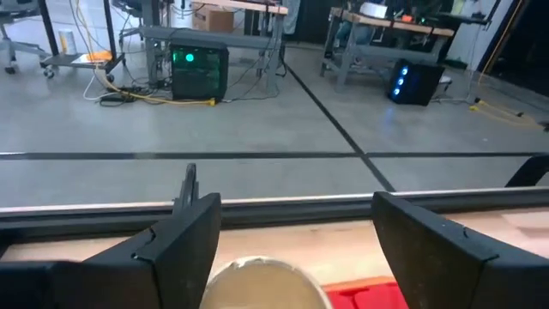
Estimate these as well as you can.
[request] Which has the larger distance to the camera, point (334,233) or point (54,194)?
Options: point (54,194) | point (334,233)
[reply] point (54,194)
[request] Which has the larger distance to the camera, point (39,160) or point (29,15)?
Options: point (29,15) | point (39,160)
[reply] point (29,15)
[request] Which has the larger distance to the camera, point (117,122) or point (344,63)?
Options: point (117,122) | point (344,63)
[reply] point (344,63)
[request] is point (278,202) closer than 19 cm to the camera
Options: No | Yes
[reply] No
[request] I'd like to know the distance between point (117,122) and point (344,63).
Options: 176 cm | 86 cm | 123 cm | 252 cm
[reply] 252 cm
